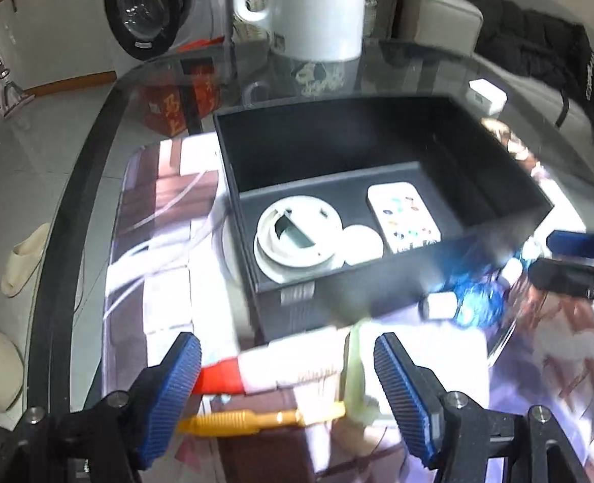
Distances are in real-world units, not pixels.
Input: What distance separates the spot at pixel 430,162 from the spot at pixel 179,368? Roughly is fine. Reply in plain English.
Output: Going straight from the spot at pixel 430,162 to the spot at pixel 179,368 covers 9 inches.
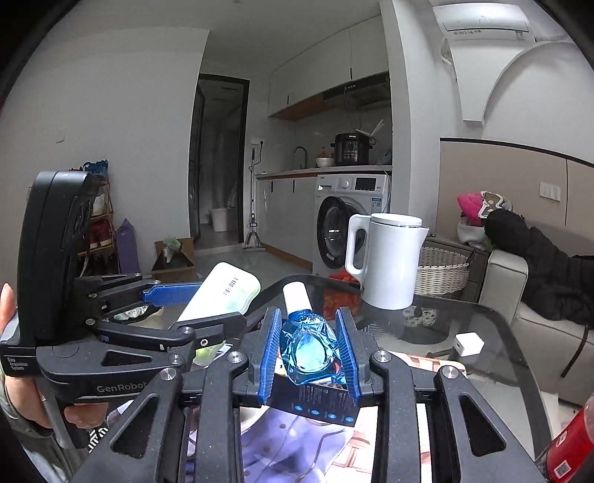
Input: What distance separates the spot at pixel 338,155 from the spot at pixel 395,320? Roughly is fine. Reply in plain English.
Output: Going straight from the spot at pixel 338,155 to the spot at pixel 395,320 covers 55 inches.
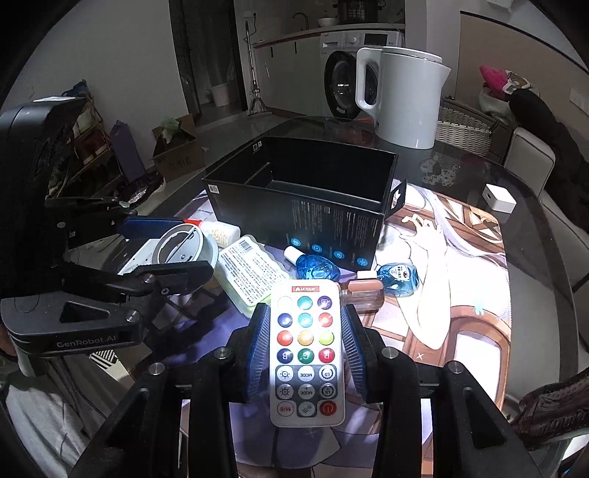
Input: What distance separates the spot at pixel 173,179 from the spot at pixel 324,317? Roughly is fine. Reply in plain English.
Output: Going straight from the spot at pixel 173,179 to the spot at pixel 324,317 covers 61 inches.
